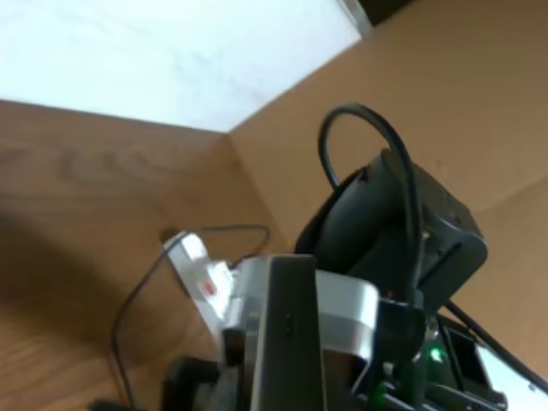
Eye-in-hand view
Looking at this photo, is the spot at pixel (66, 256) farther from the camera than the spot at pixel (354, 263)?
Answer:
yes
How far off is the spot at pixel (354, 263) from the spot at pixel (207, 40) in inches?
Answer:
21.8 in
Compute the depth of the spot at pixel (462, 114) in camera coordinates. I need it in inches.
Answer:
Somewhere near 36.3 in.
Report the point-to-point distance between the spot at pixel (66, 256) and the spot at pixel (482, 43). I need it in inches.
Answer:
It comes to 30.7 in.
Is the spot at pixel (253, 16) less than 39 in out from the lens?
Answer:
yes
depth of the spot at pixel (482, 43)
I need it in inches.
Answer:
About 35.3 in.
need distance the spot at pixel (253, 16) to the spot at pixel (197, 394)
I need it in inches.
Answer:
That's roughly 24.0 in.
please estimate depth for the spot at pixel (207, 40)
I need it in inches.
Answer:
27.6 in, roughly.
